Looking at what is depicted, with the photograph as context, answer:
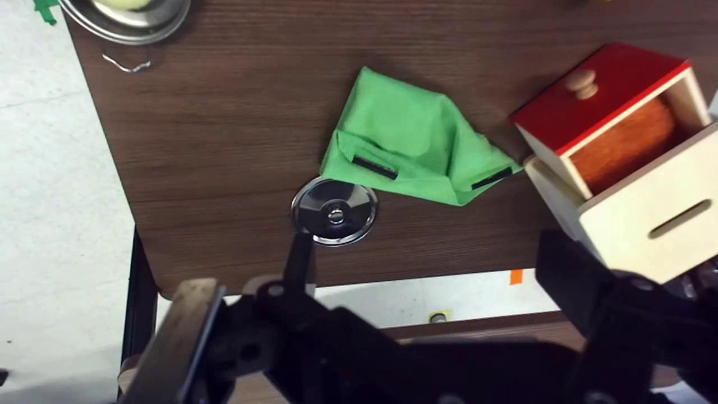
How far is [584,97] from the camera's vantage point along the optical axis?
36.4 centimetres

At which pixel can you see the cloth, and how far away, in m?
[412,128], 0.396 m

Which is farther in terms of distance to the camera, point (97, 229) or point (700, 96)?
point (97, 229)

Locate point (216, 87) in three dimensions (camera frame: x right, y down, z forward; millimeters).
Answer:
(-130, -105, 371)

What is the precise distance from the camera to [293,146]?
41.3cm

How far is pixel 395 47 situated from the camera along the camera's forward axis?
1.219 feet

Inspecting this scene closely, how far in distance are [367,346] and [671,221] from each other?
399mm

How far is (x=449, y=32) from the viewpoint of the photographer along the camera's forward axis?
0.37m

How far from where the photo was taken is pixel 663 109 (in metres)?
0.35

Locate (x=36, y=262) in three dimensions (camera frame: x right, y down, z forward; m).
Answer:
(-0.968, 0.176, 1.232)

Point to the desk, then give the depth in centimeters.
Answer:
(235, 139), 40.2 centimeters

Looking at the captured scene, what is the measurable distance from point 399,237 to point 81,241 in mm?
1133

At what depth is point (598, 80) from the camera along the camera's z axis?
14.51 inches

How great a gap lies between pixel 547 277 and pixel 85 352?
1755 mm

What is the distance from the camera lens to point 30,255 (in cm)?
121.8

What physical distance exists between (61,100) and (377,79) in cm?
98.5

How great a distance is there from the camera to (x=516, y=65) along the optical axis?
15.58 inches

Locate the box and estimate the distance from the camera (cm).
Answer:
(634, 224), 36.4 cm

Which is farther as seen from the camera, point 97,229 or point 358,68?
point 97,229

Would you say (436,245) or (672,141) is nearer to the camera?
(672,141)
